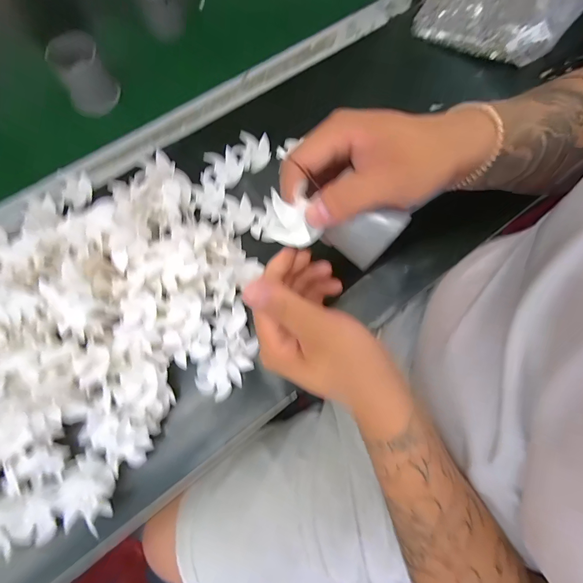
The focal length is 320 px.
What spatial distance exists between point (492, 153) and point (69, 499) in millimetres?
423

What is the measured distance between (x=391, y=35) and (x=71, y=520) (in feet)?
2.058

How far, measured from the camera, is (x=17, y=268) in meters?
0.275

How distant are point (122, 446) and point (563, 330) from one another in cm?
32.6

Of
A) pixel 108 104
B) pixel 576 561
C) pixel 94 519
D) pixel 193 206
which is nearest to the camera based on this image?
pixel 576 561

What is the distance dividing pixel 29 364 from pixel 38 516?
12.4cm

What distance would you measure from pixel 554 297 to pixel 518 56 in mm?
383

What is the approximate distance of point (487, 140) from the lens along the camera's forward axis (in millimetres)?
222

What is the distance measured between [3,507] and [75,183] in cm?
29.5

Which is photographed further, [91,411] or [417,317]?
[417,317]

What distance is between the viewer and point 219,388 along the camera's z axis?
0.973 ft

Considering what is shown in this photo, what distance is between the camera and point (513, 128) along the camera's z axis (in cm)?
23.7

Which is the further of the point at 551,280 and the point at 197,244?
the point at 197,244

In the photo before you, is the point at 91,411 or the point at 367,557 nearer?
the point at 91,411

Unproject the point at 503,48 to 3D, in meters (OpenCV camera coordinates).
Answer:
(0.266, -0.304, 0.404)

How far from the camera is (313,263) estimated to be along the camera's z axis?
0.244 m

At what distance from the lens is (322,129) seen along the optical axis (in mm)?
200

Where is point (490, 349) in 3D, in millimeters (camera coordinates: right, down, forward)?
(157, 46, 255)

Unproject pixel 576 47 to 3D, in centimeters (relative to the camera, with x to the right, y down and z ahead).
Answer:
(36.2, -31.0, 41.0)

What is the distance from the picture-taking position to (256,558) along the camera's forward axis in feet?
1.193

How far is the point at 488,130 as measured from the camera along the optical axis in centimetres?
22.1

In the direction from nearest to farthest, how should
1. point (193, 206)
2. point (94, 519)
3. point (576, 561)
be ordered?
1. point (576, 561)
2. point (94, 519)
3. point (193, 206)

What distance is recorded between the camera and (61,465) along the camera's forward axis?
0.890 feet
